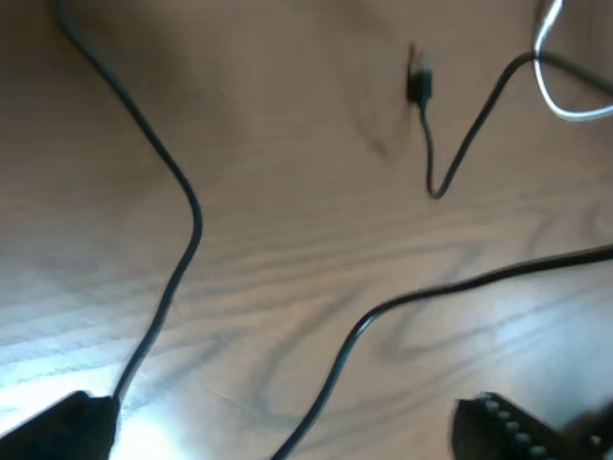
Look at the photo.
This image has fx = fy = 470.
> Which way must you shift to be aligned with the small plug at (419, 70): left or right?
right
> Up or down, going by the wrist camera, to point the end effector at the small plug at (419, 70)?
up
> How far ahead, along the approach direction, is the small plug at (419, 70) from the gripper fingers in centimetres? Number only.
23.8
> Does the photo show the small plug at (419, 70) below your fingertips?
no
